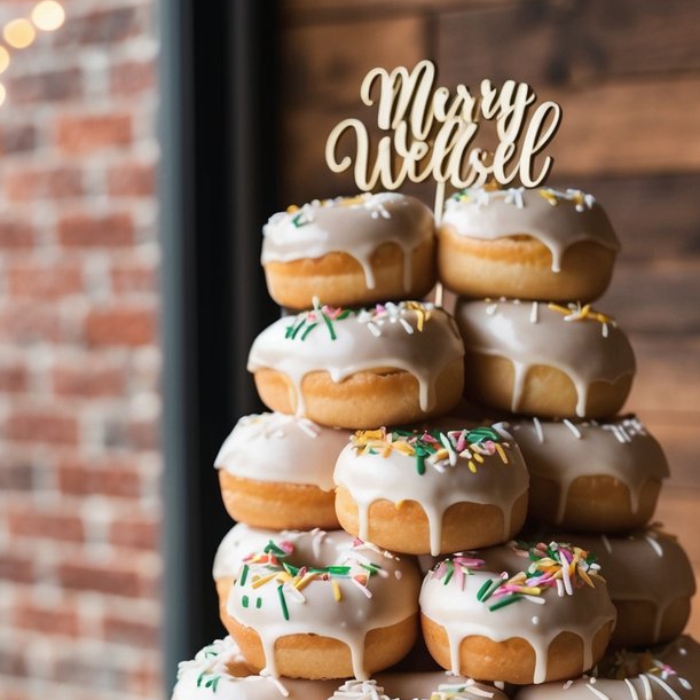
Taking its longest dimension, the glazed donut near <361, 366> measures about 0.09m.
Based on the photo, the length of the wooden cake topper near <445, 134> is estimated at 0.11m.
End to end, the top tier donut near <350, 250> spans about 0.08m.
